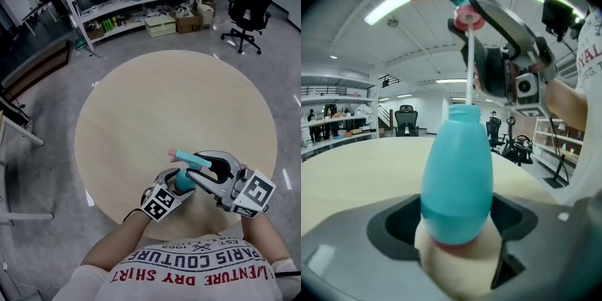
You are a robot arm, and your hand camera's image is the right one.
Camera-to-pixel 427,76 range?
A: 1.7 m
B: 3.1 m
B
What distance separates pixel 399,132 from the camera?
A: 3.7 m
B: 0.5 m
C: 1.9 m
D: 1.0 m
C
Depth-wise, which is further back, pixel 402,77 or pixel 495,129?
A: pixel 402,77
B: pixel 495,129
A
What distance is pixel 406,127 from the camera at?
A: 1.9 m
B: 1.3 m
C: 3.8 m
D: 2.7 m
A
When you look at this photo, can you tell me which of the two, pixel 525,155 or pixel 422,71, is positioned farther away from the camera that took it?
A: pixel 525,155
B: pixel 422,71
B
